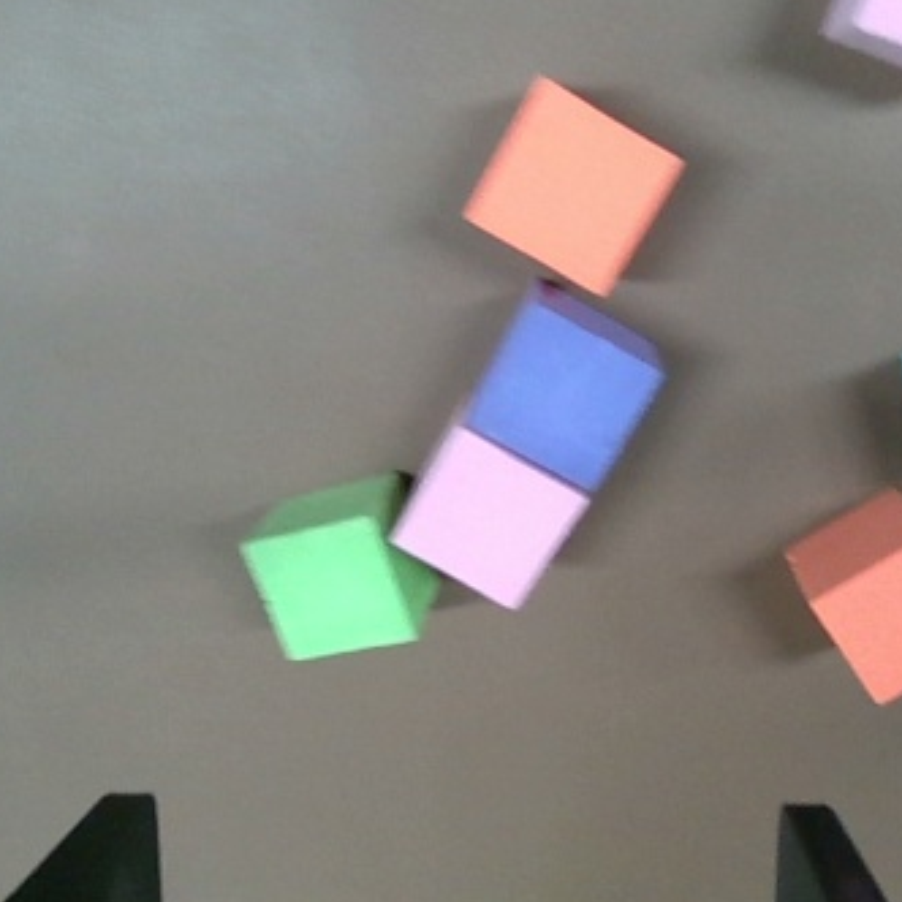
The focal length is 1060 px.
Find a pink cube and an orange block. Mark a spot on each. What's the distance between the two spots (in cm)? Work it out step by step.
Pink cube: pixel (487, 517), depth: about 43.5 cm
Orange block: pixel (571, 188), depth: about 39.6 cm
Difference in the image plane: about 13.0 cm
Depth difference = 43.5 - 39.6 = 3.9 cm
Total distance = sqrt(difference in the image plane^2 + depth difference^2) = sqrt(13.0^2 + 3.9^2) = 13.6 cm
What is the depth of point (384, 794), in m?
0.558
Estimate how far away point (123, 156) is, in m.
0.462
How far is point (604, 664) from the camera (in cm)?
52.7
